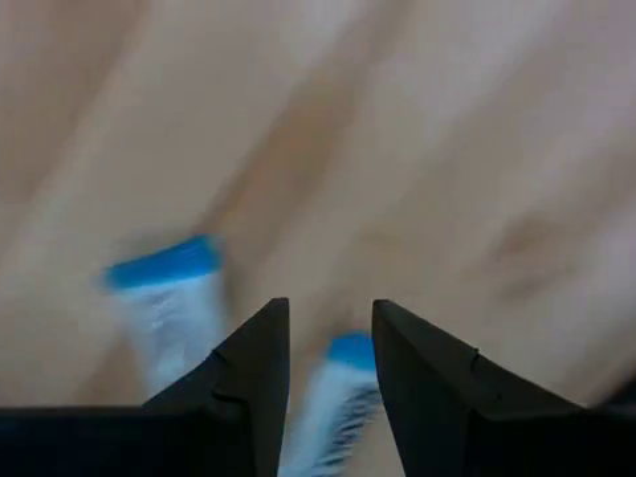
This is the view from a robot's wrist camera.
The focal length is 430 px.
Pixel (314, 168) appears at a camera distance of 0.14m.
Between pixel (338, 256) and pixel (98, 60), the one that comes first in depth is pixel (98, 60).
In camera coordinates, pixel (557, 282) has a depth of 0.17m.
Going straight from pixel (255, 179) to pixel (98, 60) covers 0.06m.
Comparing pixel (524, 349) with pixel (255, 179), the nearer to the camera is pixel (255, 179).
